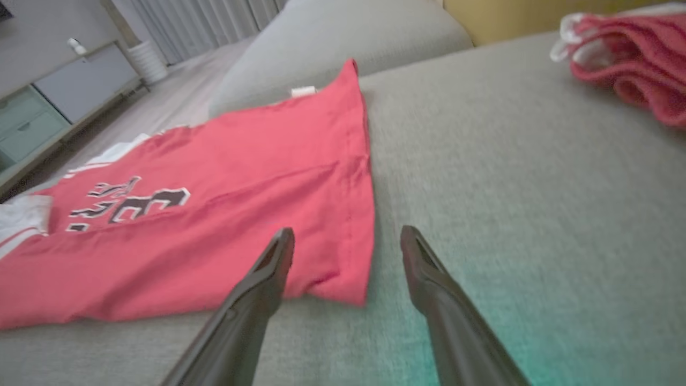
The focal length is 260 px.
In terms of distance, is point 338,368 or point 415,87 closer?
point 338,368

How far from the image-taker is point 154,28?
3.096m

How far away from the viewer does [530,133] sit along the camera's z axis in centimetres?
15.6

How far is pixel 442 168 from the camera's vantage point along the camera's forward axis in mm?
153

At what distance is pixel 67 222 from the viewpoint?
0.724ft

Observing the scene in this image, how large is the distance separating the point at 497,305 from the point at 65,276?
0.811ft

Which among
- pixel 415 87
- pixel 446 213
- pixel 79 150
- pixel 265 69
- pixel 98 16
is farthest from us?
pixel 98 16

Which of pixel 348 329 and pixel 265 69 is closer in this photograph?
pixel 348 329

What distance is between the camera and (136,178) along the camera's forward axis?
0.809ft

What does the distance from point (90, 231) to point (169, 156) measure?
107mm

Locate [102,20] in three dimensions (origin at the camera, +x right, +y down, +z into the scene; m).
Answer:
(-2.414, -1.944, 2.473)

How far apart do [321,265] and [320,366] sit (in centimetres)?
4.0

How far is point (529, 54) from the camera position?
0.756 ft

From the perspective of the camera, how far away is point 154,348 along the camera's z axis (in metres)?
0.125

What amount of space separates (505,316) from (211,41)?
416.9cm

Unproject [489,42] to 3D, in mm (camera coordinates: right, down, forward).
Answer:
(250, -295, 441)

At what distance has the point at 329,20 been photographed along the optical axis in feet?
1.994

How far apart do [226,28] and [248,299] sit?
4041mm

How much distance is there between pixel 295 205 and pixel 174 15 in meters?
4.192

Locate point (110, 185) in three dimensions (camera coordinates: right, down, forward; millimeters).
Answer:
(-236, -29, 260)

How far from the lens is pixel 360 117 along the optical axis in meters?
0.202

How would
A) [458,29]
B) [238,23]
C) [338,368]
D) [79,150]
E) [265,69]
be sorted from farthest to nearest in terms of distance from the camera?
[238,23] → [79,150] → [265,69] → [458,29] → [338,368]
